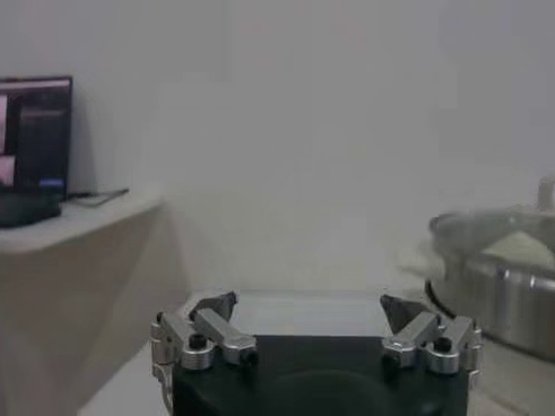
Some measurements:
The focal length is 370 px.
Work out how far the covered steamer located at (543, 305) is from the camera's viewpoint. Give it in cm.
26.9 cm
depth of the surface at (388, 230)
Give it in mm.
725 mm
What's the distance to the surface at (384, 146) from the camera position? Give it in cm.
70.3 cm
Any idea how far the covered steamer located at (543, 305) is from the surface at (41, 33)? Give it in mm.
1008 mm
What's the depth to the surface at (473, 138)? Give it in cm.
66.7 cm
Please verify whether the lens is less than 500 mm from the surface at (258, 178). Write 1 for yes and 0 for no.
0
